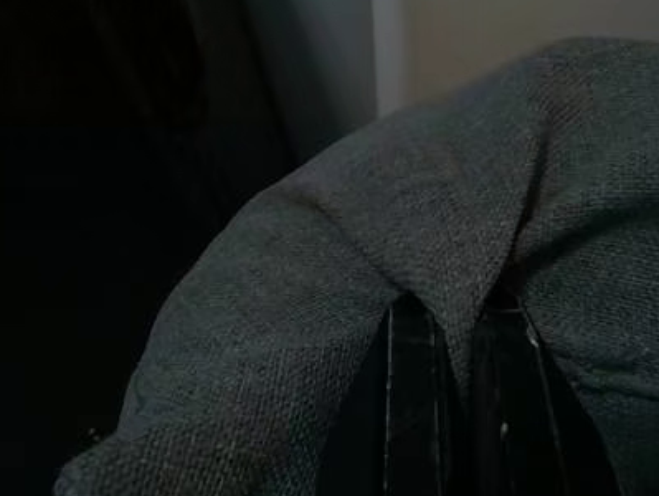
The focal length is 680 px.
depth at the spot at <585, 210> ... 0.10 metres
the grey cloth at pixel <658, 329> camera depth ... 0.10 metres
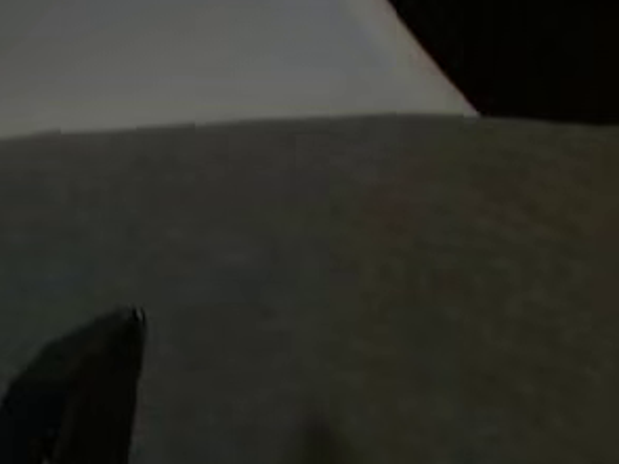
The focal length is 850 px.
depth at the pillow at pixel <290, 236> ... 0.23 metres
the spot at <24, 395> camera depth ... 0.09 metres
